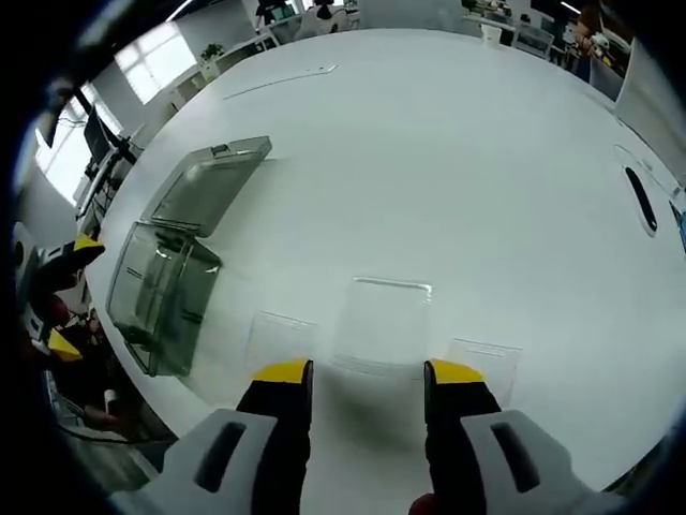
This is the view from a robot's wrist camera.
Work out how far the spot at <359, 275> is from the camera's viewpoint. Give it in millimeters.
Somewhere near 150 millimeters.
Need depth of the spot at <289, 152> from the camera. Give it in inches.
Its depth is about 8.5 inches.
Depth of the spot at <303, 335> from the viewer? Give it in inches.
5.5 inches or so.
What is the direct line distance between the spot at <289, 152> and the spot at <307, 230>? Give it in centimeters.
roughly 10.9 centimeters
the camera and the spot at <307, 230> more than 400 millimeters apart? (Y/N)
N.
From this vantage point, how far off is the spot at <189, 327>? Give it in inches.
I'd estimate 5.4 inches.
